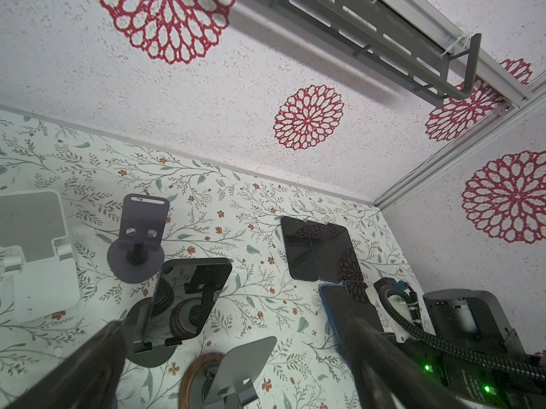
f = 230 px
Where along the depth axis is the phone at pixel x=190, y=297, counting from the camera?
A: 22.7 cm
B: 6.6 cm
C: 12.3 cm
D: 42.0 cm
A
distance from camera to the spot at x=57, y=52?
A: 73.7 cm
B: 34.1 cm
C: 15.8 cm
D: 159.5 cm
B
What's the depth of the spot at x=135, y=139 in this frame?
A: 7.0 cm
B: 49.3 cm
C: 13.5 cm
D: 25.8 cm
B
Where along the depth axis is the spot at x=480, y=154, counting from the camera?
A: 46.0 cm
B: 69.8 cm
B
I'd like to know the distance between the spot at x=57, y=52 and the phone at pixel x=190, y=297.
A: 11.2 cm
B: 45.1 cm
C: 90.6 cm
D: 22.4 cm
B
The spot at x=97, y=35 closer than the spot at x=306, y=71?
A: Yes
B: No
A
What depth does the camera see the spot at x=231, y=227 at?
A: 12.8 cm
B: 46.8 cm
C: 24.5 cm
B
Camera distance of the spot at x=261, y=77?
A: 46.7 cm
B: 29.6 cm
A
